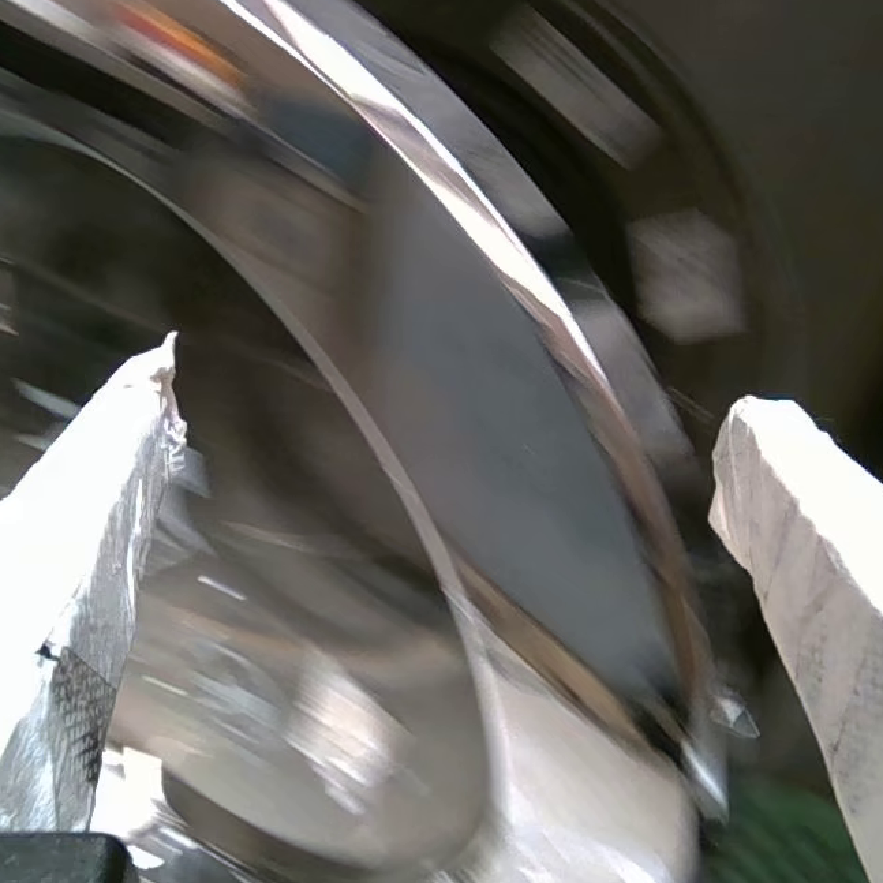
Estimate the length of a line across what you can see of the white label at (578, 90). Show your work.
True span ~ 8.7 cm
Edge pixels: (509, 23), (644, 154)
Apparent span = sqrt((644 - 509)**2 + (154 - 23)**2) = 188 px
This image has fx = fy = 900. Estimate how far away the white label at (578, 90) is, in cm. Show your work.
Distance from the camera = focal length * true span / apparent span = 900 * 8.7 / 188 = 41.6 cm
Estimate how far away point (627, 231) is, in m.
0.441
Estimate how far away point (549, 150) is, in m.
0.421
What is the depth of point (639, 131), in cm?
41.1
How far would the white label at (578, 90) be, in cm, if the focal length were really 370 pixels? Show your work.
Distance from the camera = focal length * true span / apparent span = 370 * 8.7 / 188 = 17.1 cm
